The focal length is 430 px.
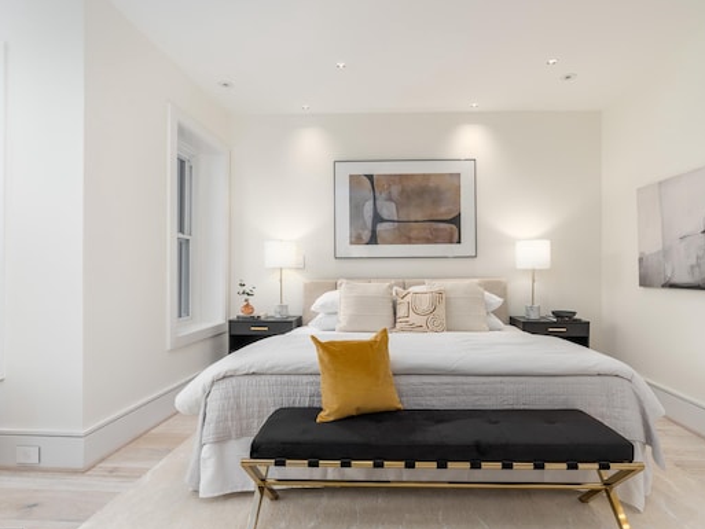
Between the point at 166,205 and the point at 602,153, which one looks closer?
the point at 166,205

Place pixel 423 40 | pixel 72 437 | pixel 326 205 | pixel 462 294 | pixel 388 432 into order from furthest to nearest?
pixel 326 205, pixel 462 294, pixel 423 40, pixel 72 437, pixel 388 432

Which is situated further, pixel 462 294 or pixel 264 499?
pixel 462 294

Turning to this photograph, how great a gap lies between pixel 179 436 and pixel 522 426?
2.29 m

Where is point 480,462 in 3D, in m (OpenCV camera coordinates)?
(0.51, 0.79, 1.67)

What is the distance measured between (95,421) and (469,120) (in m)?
4.02

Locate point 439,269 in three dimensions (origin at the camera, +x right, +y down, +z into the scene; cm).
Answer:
(89, 6, 433)

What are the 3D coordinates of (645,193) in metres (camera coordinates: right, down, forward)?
(2.44, -0.59, 3.46)

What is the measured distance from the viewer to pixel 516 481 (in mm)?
2061

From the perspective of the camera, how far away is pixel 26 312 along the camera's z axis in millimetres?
2473

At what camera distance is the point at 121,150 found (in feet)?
9.27

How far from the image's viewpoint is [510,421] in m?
1.86

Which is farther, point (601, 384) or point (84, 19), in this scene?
point (84, 19)

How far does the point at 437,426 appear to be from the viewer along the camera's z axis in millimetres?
1828

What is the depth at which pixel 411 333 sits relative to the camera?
10.6 ft

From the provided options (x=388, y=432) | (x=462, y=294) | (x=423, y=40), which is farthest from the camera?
(x=462, y=294)

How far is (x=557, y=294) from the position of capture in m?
4.24

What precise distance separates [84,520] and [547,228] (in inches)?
167

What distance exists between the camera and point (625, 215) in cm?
382

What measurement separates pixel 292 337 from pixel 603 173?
11.5 feet

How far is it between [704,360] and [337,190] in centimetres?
334

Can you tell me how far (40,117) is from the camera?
8.19 feet

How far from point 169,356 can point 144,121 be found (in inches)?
69.5
